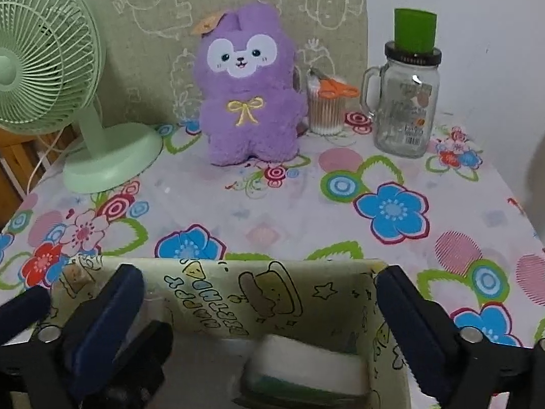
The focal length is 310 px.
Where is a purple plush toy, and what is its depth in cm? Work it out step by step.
Position in the image: (251, 110)
Opposite edges: (201, 90), (292, 79)
Size in pixels = sqrt((292 - 201)**2 + (90 - 79)**2) = 92 px
Actual size ~ 11.7 cm
Distance = focal length * actual size / size in pixels = 310 * 11.7 / 92 = 39.4 cm
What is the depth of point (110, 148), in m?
0.439
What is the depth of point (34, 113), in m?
0.282
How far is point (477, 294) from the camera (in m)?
0.215
